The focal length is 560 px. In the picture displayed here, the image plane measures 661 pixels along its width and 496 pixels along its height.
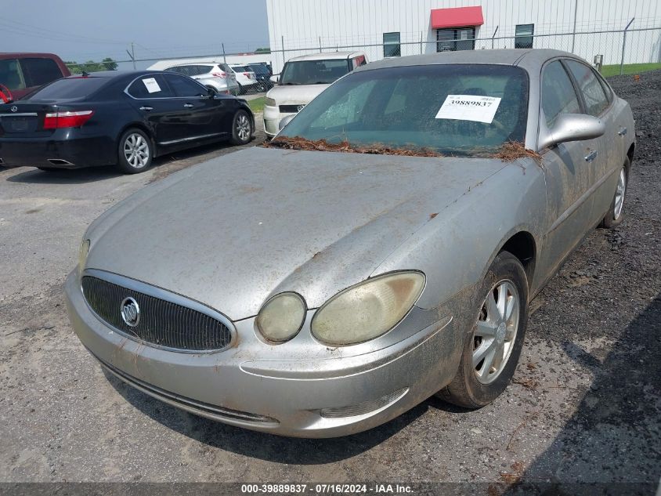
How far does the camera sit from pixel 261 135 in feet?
39.6

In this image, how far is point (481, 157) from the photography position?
115 inches

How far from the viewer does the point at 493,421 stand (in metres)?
2.59

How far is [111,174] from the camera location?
8.56 m

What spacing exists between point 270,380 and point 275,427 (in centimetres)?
22

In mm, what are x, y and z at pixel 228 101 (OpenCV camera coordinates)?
(-1860, -2665, 10165)

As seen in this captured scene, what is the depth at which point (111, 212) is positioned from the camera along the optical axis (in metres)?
3.04

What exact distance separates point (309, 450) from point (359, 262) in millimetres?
956

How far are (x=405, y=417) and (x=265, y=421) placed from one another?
0.84 m

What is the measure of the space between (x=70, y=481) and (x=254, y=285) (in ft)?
4.02

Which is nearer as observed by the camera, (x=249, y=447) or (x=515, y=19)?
(x=249, y=447)

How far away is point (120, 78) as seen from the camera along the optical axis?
28.1 ft

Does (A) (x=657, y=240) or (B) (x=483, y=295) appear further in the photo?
(A) (x=657, y=240)

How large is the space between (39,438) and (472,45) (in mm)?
31058

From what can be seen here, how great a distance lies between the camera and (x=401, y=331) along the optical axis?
2.04 m

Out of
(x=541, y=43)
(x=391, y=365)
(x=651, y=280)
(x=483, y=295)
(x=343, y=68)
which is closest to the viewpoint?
(x=391, y=365)

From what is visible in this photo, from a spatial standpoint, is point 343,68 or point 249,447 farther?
point 343,68

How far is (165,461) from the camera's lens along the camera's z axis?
2467 mm

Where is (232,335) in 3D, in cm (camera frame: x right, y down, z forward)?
(-36, 32, 205)

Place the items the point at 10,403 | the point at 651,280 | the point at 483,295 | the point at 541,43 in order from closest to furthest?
the point at 483,295, the point at 10,403, the point at 651,280, the point at 541,43

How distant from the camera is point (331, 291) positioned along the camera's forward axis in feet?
6.64

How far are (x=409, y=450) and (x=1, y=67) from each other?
10.4 metres

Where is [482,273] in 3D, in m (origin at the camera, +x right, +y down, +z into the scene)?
(0.64, 0.11, 2.36)
